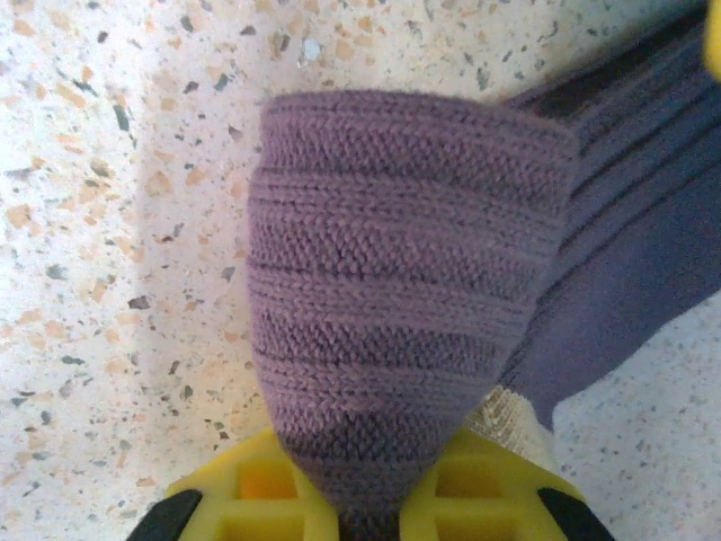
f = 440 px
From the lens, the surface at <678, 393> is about 15.6 cm away.
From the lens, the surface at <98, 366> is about 8.4 cm away.
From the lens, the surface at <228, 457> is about 7.2 cm away.
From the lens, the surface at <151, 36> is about 7.3 cm away.
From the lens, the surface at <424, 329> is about 5.9 cm away.
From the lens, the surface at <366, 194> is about 5.5 cm away.
